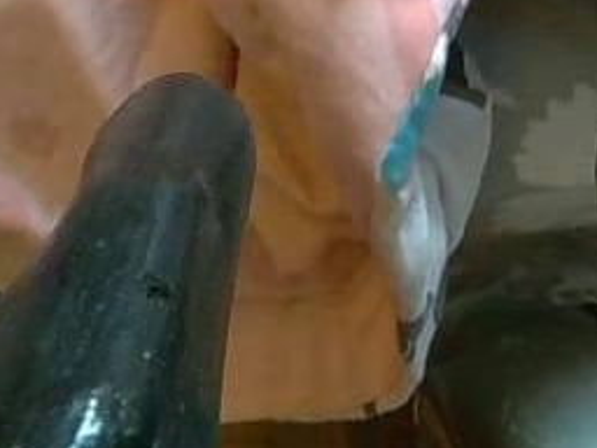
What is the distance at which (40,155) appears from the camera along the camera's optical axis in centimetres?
26.6

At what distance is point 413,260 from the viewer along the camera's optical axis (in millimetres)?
204

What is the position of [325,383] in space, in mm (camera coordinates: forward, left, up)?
(281, -8, -46)

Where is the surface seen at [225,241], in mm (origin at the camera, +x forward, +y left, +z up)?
(87, 7, -2)

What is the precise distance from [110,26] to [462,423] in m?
0.18

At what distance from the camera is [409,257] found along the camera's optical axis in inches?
7.98

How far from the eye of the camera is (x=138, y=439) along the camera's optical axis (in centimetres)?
6.0

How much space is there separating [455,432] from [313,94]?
180 millimetres

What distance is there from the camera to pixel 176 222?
0.239 ft

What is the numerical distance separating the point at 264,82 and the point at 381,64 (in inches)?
2.59

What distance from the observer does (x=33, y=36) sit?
25.6 cm

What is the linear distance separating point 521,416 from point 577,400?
0.02 meters

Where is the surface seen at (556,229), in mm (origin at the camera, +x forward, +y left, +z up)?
(341, -93, -3)

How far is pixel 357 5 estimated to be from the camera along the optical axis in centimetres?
19.1

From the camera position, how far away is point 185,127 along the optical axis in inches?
3.63

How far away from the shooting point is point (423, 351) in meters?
0.24
